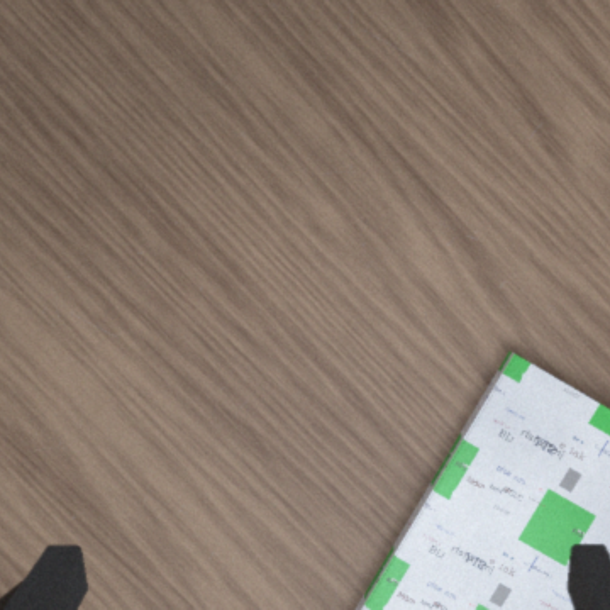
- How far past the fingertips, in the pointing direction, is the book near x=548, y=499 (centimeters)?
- 20.3cm
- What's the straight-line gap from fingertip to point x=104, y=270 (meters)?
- 0.278m
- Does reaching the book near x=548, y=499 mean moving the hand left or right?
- right
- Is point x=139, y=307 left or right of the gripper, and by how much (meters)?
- left: 0.114m
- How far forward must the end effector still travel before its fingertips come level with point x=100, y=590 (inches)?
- 7.9in
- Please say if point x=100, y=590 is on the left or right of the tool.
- left
